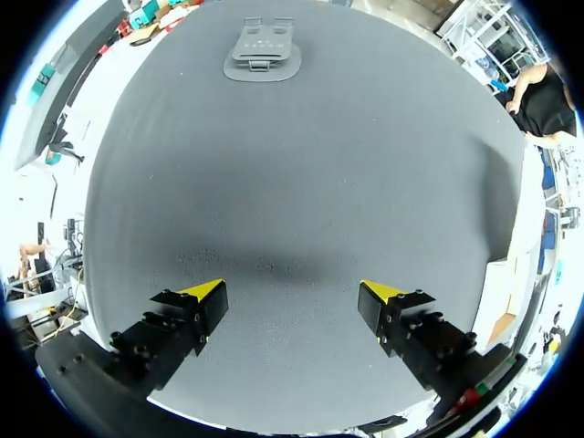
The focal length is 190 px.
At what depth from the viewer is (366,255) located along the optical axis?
150mm

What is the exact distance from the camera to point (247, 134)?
5.84 inches

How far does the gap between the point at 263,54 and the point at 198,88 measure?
0.073m

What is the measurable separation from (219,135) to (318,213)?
10.6cm

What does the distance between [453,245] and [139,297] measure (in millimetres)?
335

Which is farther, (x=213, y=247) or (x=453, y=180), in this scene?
(x=453, y=180)

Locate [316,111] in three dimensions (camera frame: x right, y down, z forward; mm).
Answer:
(20, -92, 155)

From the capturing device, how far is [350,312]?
0.145 metres

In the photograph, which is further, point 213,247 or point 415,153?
point 415,153

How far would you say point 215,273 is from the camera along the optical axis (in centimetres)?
13.9

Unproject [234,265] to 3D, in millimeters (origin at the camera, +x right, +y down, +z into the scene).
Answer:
(-46, 40, 140)

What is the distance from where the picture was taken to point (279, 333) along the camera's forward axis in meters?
0.139

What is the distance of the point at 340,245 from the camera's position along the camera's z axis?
5.84 inches

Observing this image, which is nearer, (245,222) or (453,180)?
(245,222)

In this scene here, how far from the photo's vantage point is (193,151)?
14.3cm

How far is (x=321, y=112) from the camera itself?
155 mm

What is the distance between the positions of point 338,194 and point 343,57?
6.66 inches

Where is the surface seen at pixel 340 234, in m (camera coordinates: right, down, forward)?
(0.037, 0.017, 0.149)

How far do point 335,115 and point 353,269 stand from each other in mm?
136

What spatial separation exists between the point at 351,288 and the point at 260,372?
0.120m

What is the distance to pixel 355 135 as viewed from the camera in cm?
15.6
